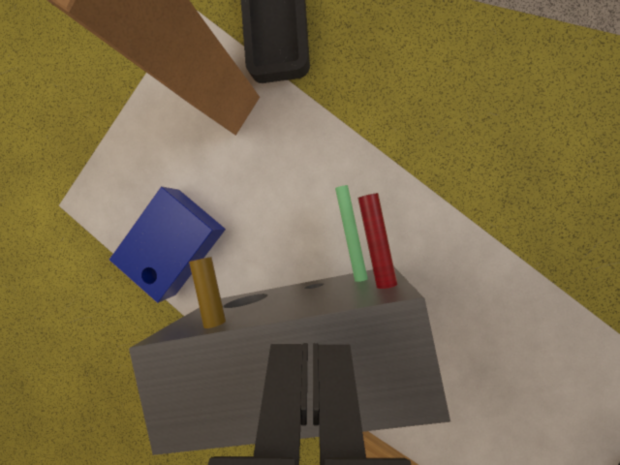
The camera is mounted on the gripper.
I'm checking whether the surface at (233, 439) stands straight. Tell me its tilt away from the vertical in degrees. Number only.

90

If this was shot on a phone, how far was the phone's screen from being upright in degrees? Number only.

82

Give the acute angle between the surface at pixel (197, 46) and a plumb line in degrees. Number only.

0

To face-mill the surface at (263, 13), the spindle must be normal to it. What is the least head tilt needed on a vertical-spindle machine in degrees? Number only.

0

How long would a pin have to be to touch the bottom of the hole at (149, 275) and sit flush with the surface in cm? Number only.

1.4

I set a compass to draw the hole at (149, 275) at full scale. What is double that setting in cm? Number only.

1.5

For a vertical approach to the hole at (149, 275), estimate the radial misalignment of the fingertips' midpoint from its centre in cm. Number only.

15.1

